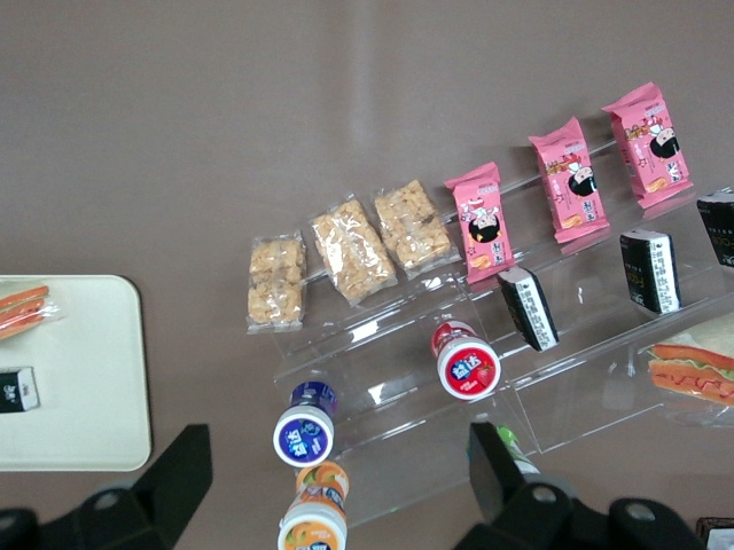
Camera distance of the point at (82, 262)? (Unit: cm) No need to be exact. 56 cm
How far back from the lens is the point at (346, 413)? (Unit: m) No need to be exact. 0.58 m
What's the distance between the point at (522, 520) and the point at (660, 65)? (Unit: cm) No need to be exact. 60 cm
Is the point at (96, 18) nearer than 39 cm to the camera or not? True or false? False
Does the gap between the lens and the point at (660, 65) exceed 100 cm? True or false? False
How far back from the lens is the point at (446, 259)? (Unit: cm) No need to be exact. 50 cm
